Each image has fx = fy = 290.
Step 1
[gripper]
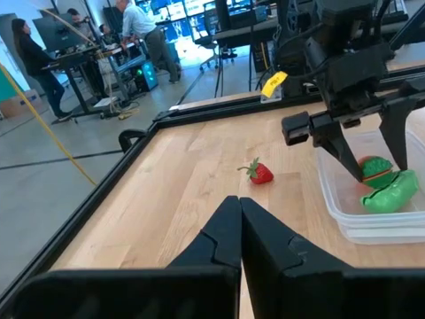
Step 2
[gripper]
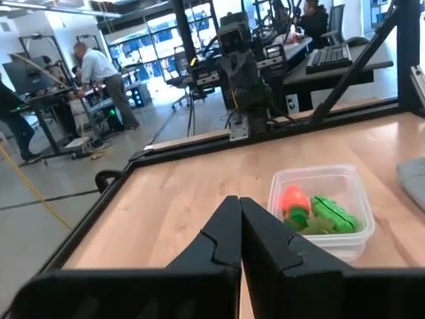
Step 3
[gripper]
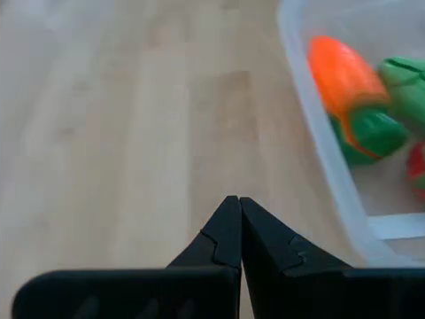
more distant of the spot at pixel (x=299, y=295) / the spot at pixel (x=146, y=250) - The spot at pixel (x=146, y=250)
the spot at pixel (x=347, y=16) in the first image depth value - 29 cm
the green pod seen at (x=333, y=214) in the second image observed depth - 37 cm
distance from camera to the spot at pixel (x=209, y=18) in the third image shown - 27 cm
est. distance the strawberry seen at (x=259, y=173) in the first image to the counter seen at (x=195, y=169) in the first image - 15 cm
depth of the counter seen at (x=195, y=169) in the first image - 54 cm
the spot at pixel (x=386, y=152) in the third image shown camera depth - 14 cm
